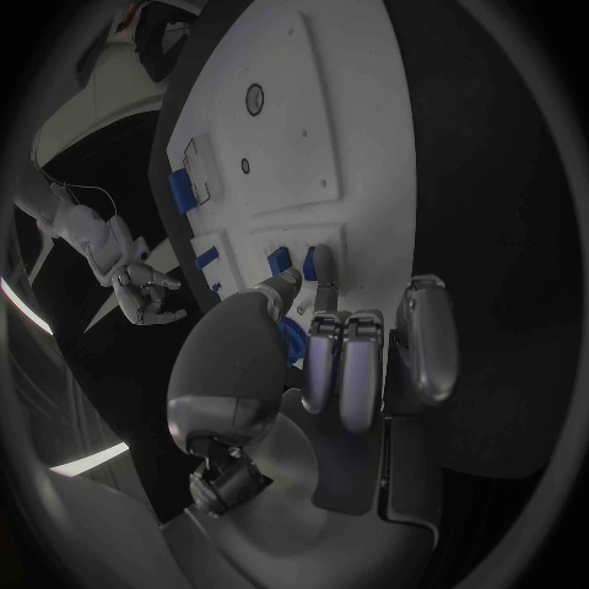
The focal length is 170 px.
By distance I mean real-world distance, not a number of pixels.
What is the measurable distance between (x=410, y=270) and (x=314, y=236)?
78mm

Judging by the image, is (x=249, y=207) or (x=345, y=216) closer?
(x=345, y=216)

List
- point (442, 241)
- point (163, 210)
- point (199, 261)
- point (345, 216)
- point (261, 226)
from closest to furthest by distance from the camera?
1. point (442, 241)
2. point (345, 216)
3. point (261, 226)
4. point (199, 261)
5. point (163, 210)

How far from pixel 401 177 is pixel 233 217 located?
0.638 feet

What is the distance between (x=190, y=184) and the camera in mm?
227

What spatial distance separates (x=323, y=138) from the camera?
0.300ft

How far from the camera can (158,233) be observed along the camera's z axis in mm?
1128

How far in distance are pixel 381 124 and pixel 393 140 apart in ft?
0.035

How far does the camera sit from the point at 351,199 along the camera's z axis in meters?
0.110

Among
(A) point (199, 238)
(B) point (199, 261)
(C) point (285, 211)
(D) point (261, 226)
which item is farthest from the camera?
(A) point (199, 238)

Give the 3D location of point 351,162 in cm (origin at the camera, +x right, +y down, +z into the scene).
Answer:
(3.6, -7.2, 9.7)

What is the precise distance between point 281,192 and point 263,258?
0.243ft

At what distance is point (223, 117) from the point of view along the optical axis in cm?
12.4

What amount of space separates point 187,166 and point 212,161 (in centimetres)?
7.5

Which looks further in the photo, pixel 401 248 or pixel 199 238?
pixel 199 238

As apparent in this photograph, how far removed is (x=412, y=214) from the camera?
0.288 ft

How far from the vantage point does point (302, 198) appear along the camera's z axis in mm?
124

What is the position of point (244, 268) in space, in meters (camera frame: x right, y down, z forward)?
(-0.080, -0.033, 0.244)

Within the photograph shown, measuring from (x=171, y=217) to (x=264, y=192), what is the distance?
475 millimetres

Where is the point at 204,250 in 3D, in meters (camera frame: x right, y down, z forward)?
(-0.180, -0.069, 0.290)

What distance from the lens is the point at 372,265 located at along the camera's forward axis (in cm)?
12.4

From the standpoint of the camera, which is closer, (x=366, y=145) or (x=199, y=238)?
(x=366, y=145)

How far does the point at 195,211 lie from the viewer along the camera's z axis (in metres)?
0.271
